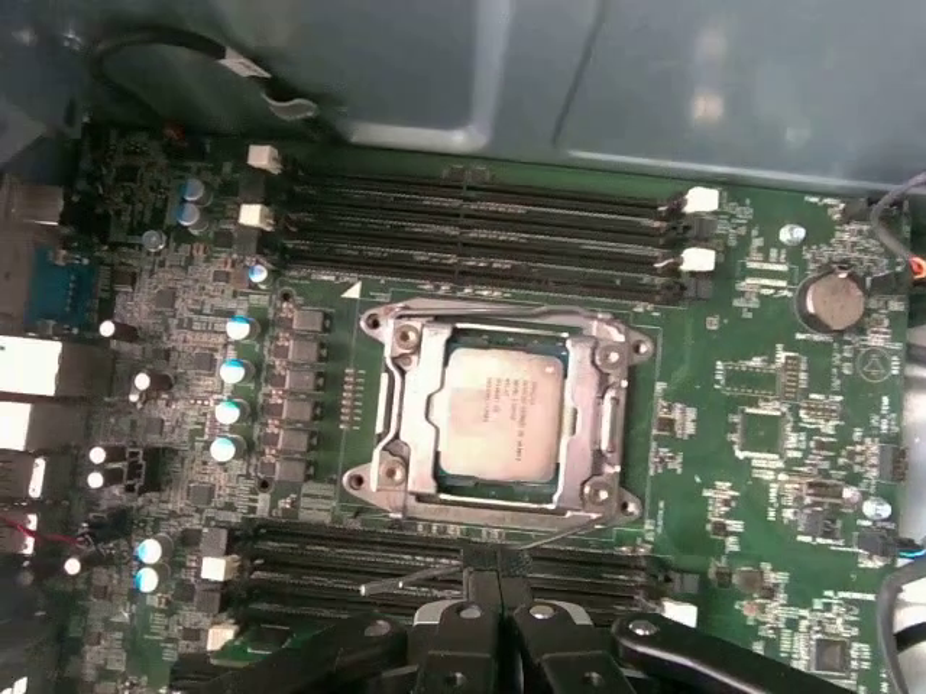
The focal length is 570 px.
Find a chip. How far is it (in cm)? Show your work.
Position in the image: (497, 408)
Edges: (492, 480), (500, 350)
Size in pixels = √((500 - 492)² + (480 - 350)²) = 130 px
True size ≈ 4.4 cm
Depth = focal length · true size / size in pixels = 570 · 4.4 / 130 = 19.3 cm
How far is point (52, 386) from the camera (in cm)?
17.4
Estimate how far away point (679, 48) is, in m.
0.14
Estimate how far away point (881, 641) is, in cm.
19.3
